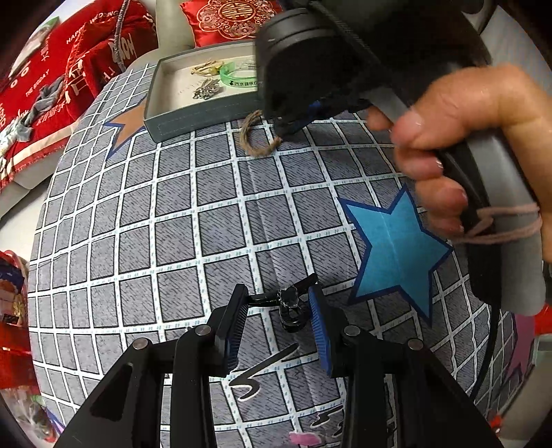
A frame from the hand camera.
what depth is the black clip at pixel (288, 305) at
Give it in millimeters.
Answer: 113 millimeters
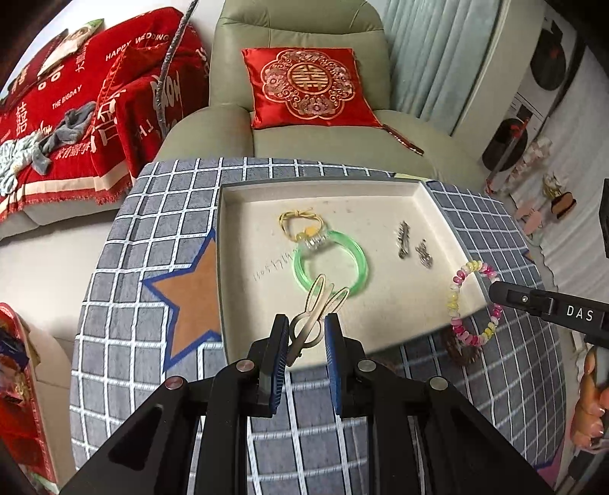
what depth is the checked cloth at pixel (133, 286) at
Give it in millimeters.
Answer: 208 millimeters
